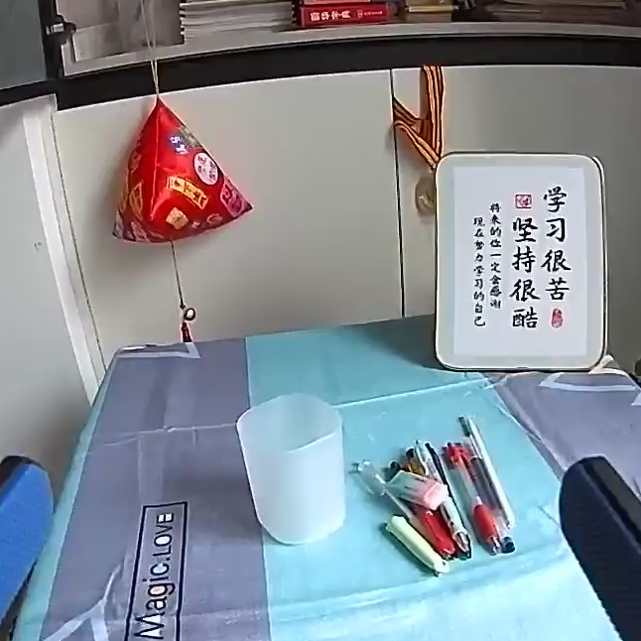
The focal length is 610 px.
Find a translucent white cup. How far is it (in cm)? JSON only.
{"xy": [308, 497], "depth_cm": 42.6}
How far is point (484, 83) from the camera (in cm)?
88.1
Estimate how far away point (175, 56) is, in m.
0.852
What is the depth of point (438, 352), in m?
0.661
